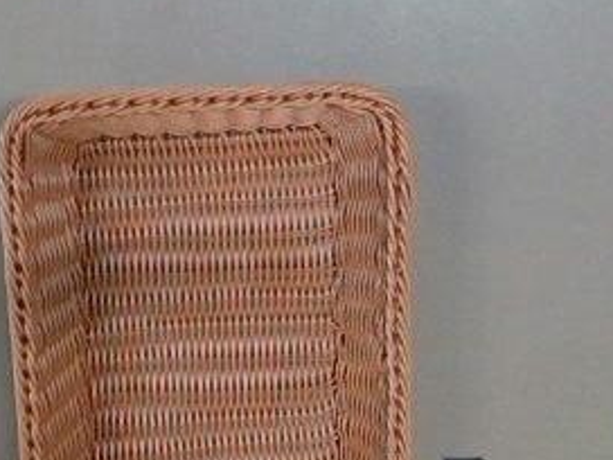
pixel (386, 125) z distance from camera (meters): 0.522
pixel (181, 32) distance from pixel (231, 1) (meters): 0.038
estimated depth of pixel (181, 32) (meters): 0.549
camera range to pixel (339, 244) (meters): 0.582
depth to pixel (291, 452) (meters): 0.617
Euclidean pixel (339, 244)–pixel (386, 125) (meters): 0.098
